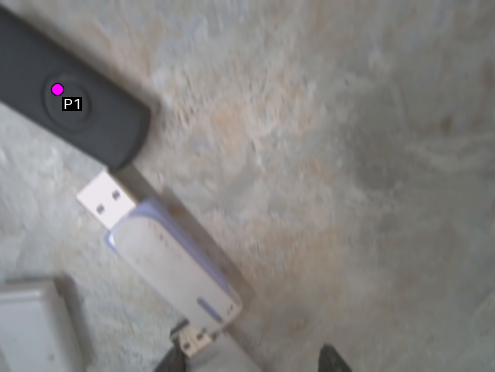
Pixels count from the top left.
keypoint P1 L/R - Left.
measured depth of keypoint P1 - 6 cm.
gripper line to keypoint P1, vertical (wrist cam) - Up 9 cm.
